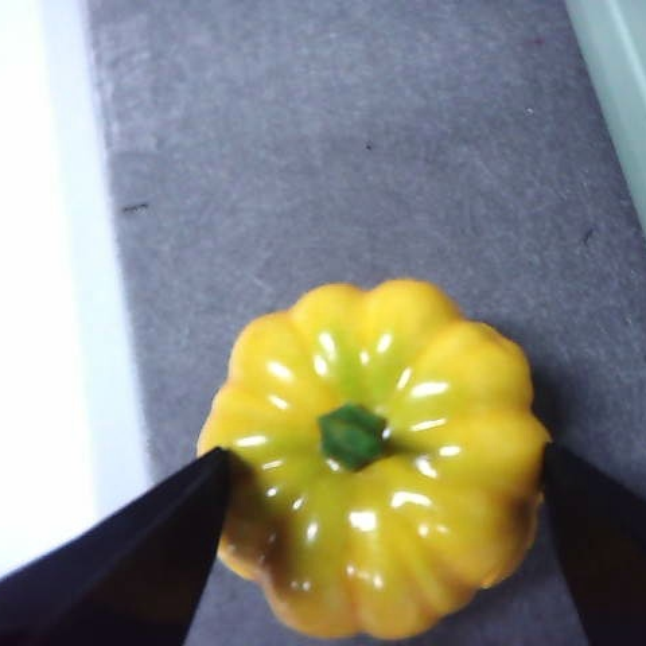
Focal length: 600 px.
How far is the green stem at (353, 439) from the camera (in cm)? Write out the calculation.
True size ≈ 1.2 cm
Opposite edges: (349, 403), (357, 470)
Apparent size = √((357 − 349)² + (470 − 403)²) = 67 px
Depth = focal length × true size / apparent size = 600 × 1.2 / 67 = 10.7 cm
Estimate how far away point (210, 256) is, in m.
0.186
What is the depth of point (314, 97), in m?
0.194
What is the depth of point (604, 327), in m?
0.169
